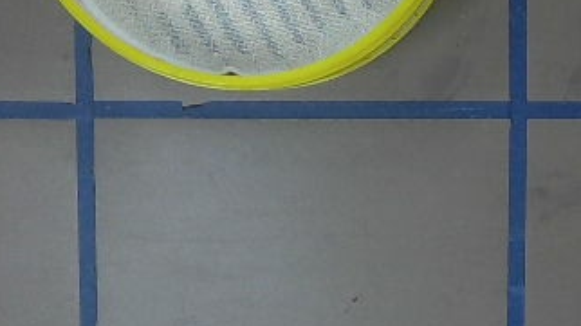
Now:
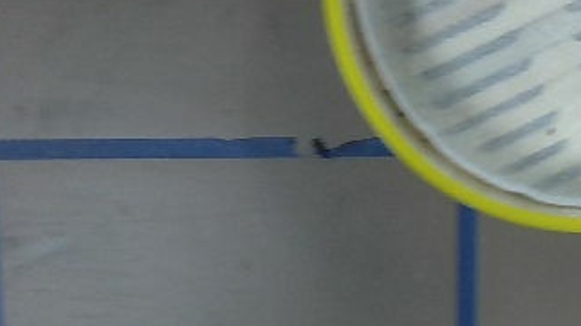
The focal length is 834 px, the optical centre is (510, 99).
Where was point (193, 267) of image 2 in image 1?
out of view
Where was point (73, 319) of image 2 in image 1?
out of view
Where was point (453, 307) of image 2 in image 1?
out of view
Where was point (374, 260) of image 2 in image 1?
out of view
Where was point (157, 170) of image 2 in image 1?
out of view
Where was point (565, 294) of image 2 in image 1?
out of view
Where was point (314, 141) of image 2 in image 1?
out of view
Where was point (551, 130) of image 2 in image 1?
out of view
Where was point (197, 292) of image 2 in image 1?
out of view
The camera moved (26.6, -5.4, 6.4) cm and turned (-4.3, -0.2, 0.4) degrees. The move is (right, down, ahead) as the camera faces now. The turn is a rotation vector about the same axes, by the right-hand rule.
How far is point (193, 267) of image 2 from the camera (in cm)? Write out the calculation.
Same point in image 1: out of view, so can't triangulate
Depth by eye ≈ 41.5 cm
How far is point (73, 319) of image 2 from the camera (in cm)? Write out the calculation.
Same point in image 1: out of view, so can't triangulate
Depth by eye ≈ 41.8 cm
